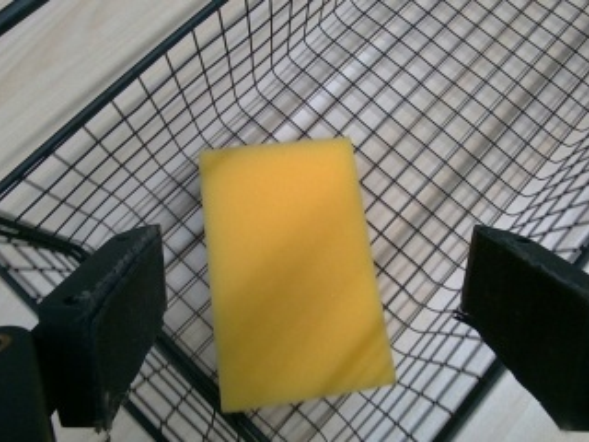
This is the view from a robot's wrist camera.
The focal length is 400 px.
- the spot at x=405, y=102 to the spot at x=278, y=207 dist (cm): 10.3
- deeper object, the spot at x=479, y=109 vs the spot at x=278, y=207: spot at x=479, y=109
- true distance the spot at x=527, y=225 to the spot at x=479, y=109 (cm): 6.7
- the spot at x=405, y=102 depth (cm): 22.0
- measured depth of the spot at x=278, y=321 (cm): 16.0
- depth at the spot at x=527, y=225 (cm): 21.0
